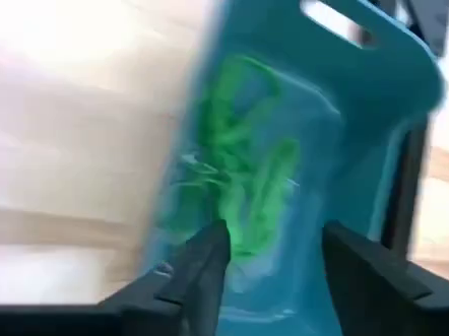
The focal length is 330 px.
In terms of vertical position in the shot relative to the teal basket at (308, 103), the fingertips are further down.
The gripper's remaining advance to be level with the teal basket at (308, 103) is 0.153 metres.
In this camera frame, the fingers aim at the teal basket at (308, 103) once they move up.
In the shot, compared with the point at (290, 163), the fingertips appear lower.
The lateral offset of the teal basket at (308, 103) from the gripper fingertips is 0.033 metres right.
